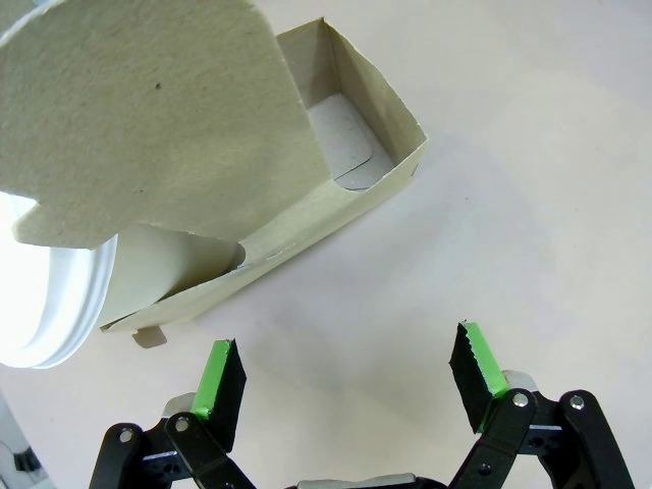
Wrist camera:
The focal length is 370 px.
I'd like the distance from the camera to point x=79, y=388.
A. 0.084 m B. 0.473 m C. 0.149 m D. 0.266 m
D
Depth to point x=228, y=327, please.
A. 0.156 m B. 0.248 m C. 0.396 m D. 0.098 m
B
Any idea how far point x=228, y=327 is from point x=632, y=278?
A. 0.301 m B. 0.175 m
A
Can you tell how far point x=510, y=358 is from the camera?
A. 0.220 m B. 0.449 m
A
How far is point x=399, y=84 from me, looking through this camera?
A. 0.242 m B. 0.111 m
A
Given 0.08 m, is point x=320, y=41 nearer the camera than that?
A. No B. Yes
A
